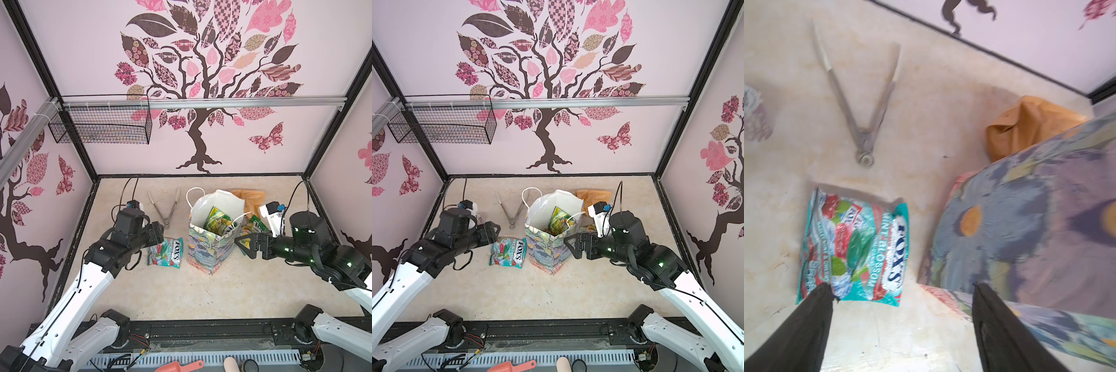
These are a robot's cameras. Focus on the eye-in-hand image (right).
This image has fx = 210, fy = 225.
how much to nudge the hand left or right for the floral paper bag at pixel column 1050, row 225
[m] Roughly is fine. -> right: 0.12
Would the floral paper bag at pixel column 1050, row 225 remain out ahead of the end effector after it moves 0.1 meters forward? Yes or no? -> No
